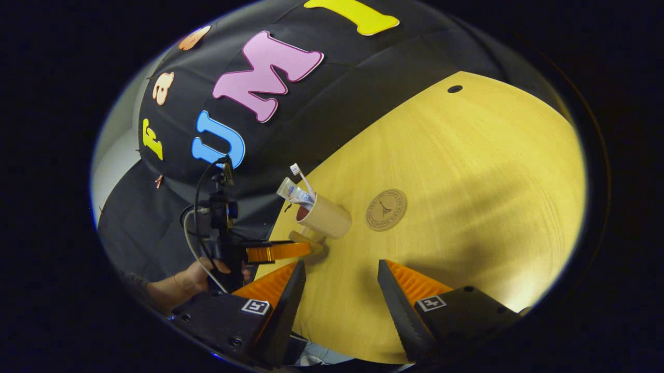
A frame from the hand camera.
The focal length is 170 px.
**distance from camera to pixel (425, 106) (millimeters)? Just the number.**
353

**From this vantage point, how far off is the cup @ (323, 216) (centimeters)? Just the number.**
30.2

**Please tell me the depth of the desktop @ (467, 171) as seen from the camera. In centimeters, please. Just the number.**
17.6

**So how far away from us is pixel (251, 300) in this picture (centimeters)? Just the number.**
6.8

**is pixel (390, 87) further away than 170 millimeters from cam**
Yes.

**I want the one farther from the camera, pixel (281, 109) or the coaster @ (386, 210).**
pixel (281, 109)

